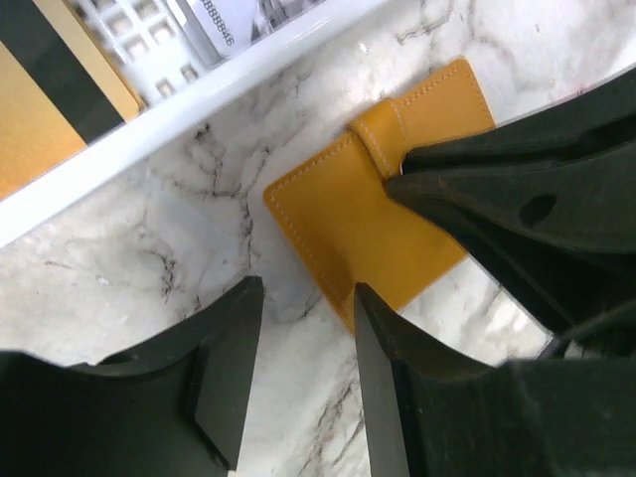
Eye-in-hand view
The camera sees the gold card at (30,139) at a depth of eleven centimetres.
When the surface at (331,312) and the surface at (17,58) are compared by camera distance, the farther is the surface at (331,312).
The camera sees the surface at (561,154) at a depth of nine centimetres.
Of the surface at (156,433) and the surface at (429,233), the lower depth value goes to the surface at (156,433).
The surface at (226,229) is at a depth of fifteen centimetres.
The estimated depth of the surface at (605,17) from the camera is nineteen centimetres.
